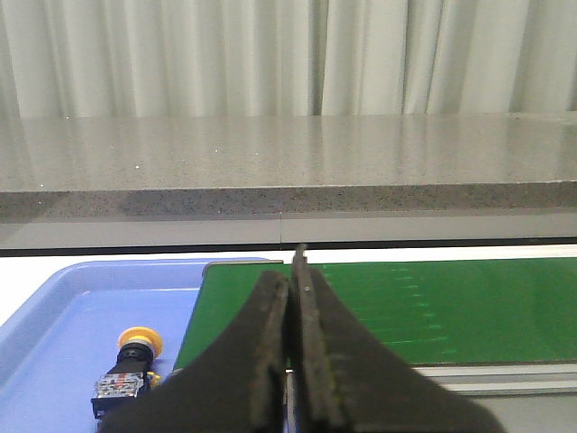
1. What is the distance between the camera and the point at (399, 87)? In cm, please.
Roughly 118.6 cm
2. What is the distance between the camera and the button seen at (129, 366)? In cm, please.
Roughly 35.9 cm
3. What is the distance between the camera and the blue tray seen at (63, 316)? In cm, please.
Roughly 47.8 cm
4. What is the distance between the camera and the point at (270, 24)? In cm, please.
Roughly 112.1 cm
